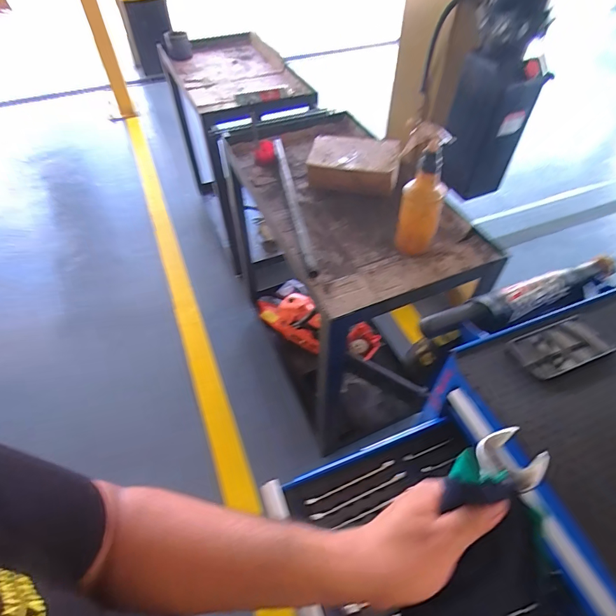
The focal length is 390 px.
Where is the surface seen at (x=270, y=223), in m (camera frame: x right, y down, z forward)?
(-0.104, -0.234, 1.083)

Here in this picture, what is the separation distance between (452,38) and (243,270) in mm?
1268

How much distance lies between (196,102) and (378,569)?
1.83m

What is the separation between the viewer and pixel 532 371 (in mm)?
553

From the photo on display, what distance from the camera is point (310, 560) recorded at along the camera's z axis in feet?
0.97

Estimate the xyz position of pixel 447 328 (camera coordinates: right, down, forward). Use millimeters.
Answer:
(241, 36, 676)

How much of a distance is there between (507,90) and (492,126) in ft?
0.33

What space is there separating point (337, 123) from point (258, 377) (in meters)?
1.10

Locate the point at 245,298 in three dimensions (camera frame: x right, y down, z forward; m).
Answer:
(-0.317, -0.047, 1.982)

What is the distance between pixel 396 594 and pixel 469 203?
8.897ft

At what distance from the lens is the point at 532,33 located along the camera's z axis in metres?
1.03

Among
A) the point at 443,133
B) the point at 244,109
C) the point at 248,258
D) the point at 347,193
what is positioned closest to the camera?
the point at 443,133

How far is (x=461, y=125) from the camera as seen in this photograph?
1.24 m

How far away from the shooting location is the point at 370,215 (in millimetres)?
1048

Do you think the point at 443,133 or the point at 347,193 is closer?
the point at 443,133

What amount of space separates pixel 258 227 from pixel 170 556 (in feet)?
6.40

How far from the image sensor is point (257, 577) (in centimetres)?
30.4

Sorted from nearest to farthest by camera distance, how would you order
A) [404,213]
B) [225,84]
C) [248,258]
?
1. [404,213]
2. [225,84]
3. [248,258]

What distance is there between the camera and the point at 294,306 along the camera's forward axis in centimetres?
161.0

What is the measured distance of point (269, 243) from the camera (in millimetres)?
2198

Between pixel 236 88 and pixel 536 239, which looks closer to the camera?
pixel 236 88

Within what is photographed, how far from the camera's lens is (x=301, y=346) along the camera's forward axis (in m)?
1.62

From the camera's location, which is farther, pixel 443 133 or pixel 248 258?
pixel 248 258
